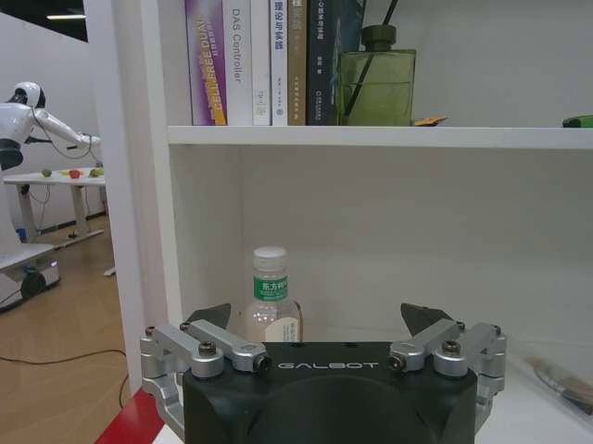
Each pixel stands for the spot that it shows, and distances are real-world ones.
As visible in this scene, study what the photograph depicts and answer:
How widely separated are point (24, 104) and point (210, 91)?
2.872 meters

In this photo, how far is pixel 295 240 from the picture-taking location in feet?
2.074

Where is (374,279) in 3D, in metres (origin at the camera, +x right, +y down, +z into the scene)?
(0.133, 0.091, 0.625)

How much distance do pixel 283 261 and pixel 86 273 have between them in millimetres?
3008

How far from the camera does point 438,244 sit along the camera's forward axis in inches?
23.31

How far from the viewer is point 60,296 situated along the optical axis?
249.1 cm

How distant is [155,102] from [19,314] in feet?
8.343

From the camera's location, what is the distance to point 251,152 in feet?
1.987

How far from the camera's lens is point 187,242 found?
1.409ft

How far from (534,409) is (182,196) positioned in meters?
0.510

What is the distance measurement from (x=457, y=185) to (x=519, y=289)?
7.94 inches

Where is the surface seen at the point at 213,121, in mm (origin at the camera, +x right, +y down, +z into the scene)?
(-97, -123, 423)

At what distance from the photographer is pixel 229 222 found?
0.570 meters

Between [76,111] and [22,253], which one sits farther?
[76,111]

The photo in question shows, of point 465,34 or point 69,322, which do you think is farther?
point 69,322

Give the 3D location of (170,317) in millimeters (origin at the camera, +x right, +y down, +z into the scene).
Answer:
(-147, 106, 425)

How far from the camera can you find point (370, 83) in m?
0.435

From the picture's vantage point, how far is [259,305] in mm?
431

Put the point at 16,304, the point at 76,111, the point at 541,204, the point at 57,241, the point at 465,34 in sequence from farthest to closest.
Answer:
1. the point at 76,111
2. the point at 57,241
3. the point at 16,304
4. the point at 541,204
5. the point at 465,34

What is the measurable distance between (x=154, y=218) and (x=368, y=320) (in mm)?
433

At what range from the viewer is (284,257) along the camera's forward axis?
16.78 inches

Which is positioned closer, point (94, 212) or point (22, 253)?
point (22, 253)

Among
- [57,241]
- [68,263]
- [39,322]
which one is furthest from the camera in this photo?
[57,241]
